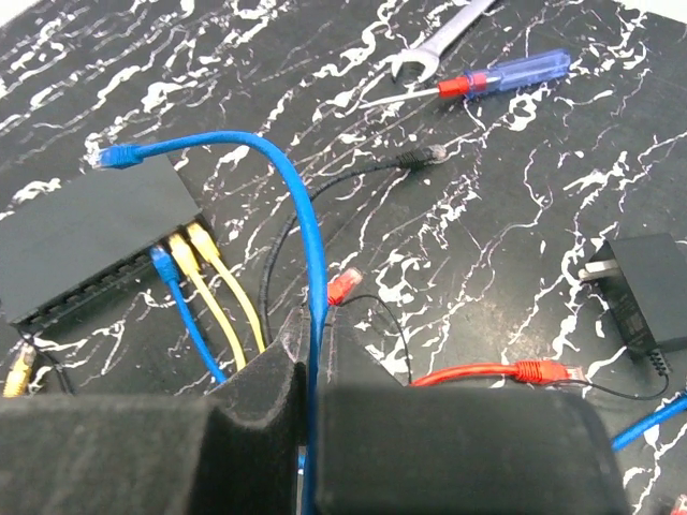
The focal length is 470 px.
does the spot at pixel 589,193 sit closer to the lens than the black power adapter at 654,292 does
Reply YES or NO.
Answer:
NO
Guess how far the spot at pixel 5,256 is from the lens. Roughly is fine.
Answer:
Approx. 358 millimetres
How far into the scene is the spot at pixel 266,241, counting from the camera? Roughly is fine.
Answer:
Approx. 369 millimetres
